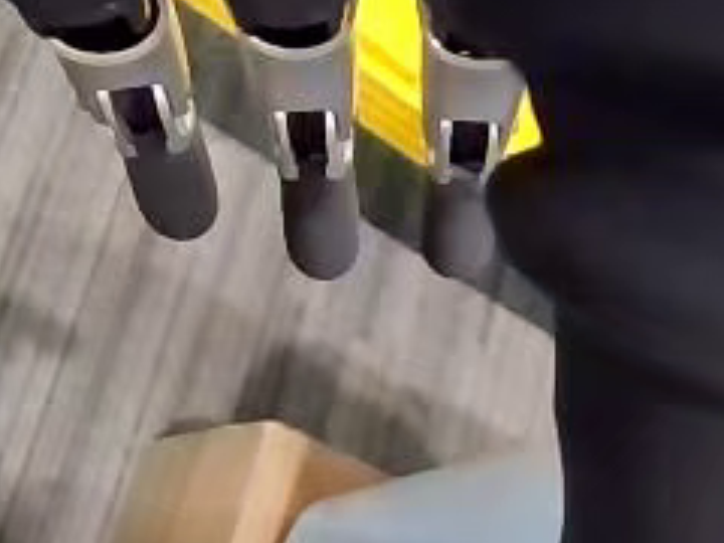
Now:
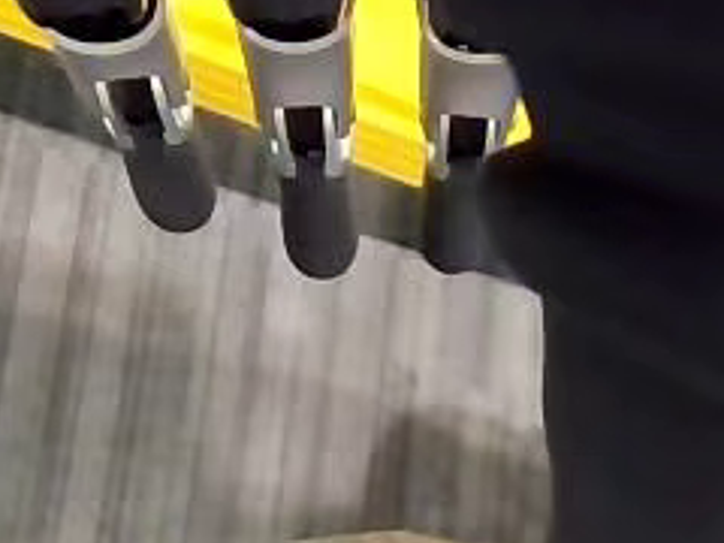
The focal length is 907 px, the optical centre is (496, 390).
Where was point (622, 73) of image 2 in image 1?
on the gripper
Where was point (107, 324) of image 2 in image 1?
[2, 181]
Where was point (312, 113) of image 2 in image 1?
on the gripper
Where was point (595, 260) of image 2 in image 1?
on the gripper
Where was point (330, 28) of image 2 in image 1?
on the gripper
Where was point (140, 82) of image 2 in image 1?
on the gripper
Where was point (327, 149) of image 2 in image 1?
on the gripper
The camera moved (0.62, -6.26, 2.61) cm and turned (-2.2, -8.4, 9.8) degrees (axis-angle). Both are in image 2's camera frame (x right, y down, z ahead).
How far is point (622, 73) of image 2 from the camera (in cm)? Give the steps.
Match in image 1: it moves with the camera, so can't triangulate
Depth ≈ 6.2 cm
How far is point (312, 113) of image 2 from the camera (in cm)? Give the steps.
Match in image 1: it moves with the camera, so can't triangulate
Depth ≈ 16.7 cm
